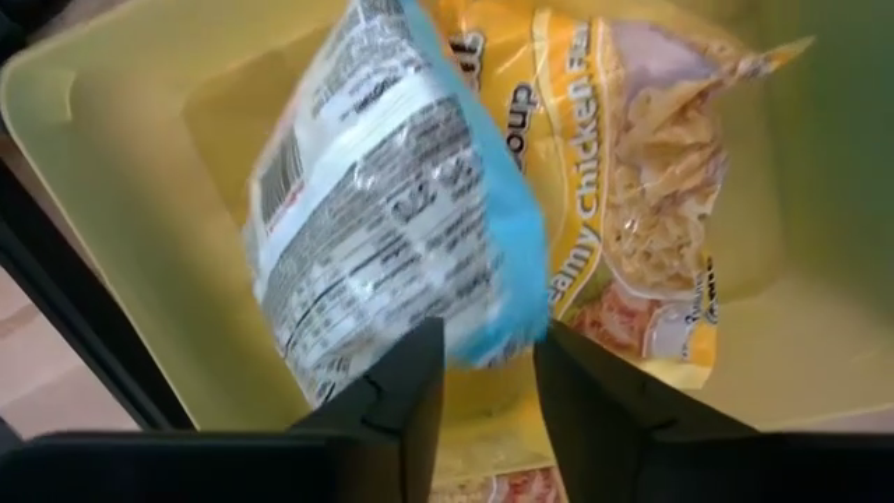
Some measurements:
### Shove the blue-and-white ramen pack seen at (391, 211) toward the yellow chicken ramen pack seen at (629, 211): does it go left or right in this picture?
right

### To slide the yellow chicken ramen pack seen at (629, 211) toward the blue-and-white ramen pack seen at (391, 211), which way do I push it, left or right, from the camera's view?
left

